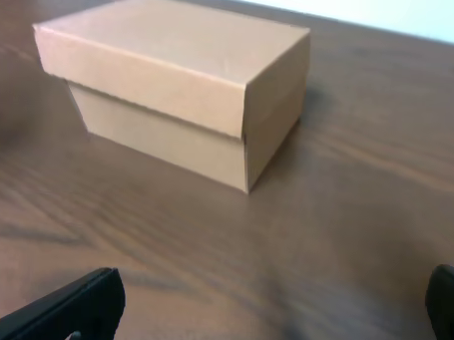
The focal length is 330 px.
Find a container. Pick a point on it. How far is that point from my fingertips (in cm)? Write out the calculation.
Where the fingertips would meet: at (270, 292), depth ≈ 9.5 cm
Container: at (176, 80), depth ≈ 22.4 cm
Forward = object depth − fingertip depth = 22.4 − 9.5 = 12.9 cm
Right of the fingertips ≈ -6.6 cm
Down from the fingertips ≈ -9.9 cm
Straight-line distance = √(forward² + right² + down²) = √(12.9² + (-6.6)² + (-9.9)²) = 17.5 cm
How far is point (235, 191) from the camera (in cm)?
29.1
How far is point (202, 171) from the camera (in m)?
0.299
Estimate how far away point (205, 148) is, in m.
0.269
